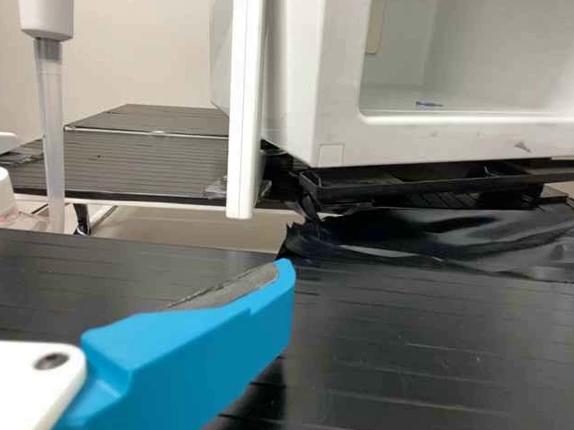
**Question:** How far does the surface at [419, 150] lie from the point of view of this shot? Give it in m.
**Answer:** 0.277 metres

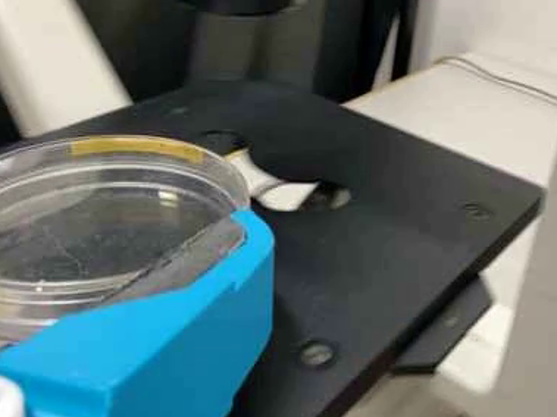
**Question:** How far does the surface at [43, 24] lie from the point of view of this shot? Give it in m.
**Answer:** 0.324 metres

